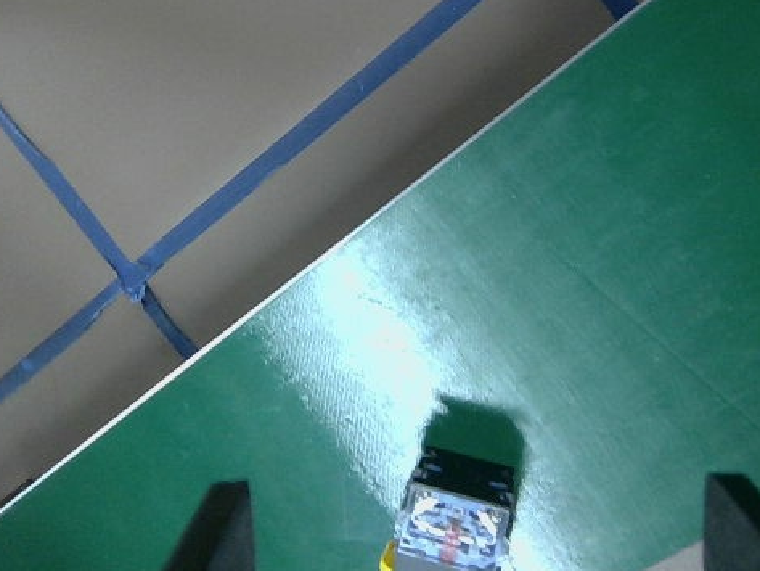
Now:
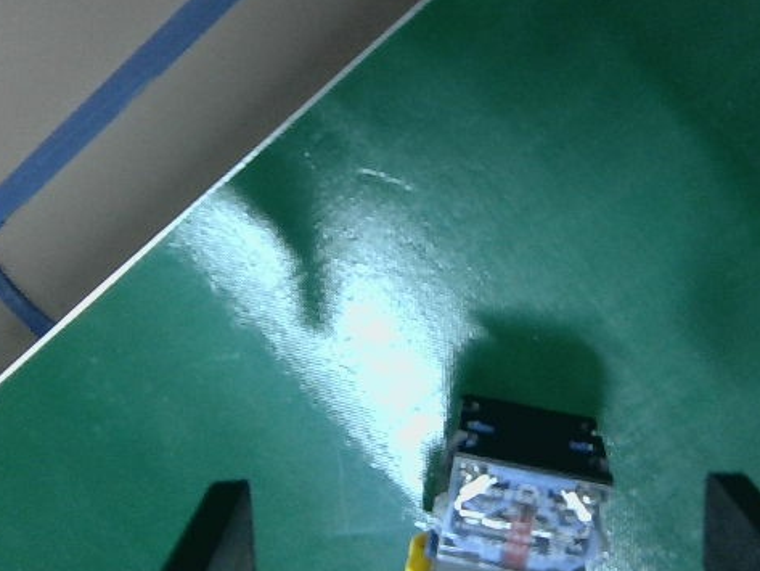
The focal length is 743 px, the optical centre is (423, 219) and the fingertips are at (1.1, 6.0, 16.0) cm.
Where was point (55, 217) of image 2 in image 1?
[200, 263]
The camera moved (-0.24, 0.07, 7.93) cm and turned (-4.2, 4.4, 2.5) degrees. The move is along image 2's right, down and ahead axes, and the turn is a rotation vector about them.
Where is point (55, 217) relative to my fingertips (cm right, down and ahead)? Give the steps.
Match in image 1: (200, 263)
Lens distortion: small
With the camera's turn undone = (200, 263) rotated by (4.2, -4.4, -2.5) degrees = (138, 220)
Shift in x = 138 - 55 = 83 px
Pixels from centre = 138 - 423 = -285 px
Depth = (focal length * move right - pixels from centre * move ahead) / shift = (743 * (-0.24) - (-285) * 7.93) / 83 = (-178.32 - (-2260.05)) / 83 = 2081.73 / 83 = 25.1 cm
Right of the camera = (x - centre x) * depth / focal length = (55 - 423) * 25.1 / 743 = -12.4 cm
Down from the camera = (y - centre y) * depth / focal length = (217 - 219) * 25.1 / 743 = -0.1 cm
Offset = (right, down, depth) - fingertips = (-12.4, -0.1, 25.1) - (1.1, 6.0, 16.0) = (-13.5, -6.1, 9.1) cm
Between the fingers? no
